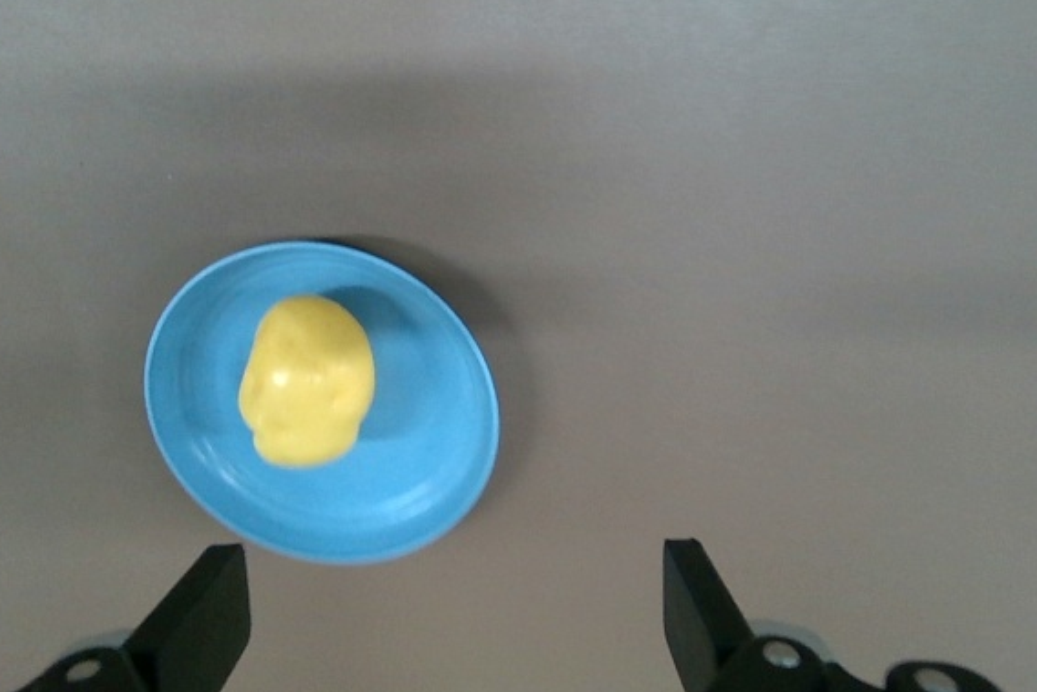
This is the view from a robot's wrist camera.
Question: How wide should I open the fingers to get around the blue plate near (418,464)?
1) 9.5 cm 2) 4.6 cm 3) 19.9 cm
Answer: 3

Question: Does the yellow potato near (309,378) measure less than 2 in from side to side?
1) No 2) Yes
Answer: 1

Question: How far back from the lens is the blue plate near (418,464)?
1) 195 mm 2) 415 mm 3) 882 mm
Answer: 2

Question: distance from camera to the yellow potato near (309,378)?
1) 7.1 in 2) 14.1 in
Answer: 2

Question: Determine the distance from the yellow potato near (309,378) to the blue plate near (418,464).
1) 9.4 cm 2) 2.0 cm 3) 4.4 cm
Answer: 1

